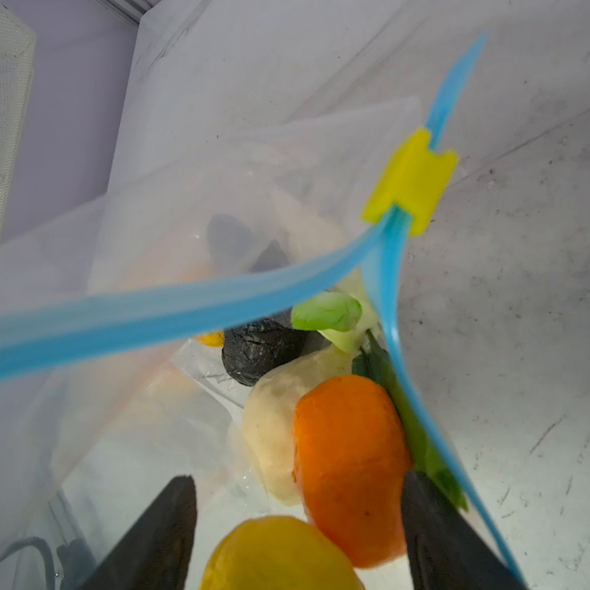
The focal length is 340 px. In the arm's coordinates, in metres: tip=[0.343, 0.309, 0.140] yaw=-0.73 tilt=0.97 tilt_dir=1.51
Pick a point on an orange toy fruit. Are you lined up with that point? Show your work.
Orange toy fruit: at (353, 464)
Spot straight below the gripper: (338, 473)
Gap right in the image: about 0.004 m
Gap up in the image: about 0.003 m
Image right, in the arm's axes = (cos(yaw), sin(yaw)) = (cos(-0.73), sin(-0.73)) = (0.745, -0.667)
Image up, in the arm's axes = (-sin(yaw), cos(yaw)) = (0.667, 0.745)
Move = gap right * image right + gap up * image up = 0.004 * (0.745, -0.667) + 0.003 * (0.667, 0.745) = (0.005, 0.000) m
Target = tip + move = (0.343, 0.309) + (0.005, 0.000) = (0.348, 0.309) m
Length of the move = sqrt(0.005^2 + 0.000^2) = 0.005 m
Lined up (within 0.02 m)? 0.005 < 0.02, so yes
